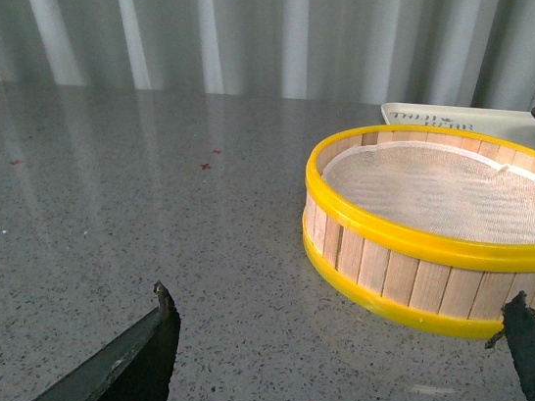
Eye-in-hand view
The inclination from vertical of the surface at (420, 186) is 89°.
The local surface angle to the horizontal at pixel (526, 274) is 86°.
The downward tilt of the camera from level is 27°.
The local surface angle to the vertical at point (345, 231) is 5°.
